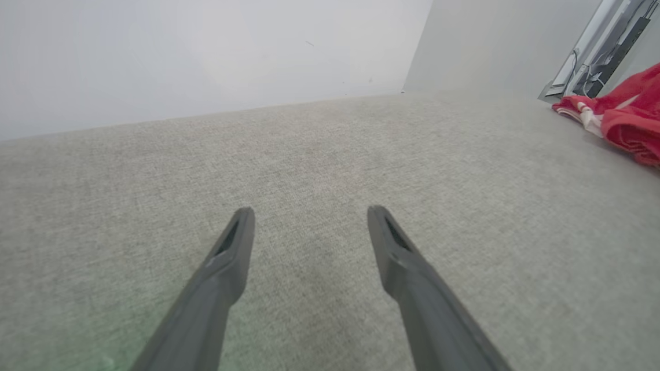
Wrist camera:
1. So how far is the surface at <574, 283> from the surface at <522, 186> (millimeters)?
70 millimeters
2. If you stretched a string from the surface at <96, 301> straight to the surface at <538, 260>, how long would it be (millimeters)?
189 millimeters
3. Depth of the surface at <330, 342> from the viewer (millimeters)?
99 millimeters
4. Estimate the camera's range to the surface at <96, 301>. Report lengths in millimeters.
96 millimeters
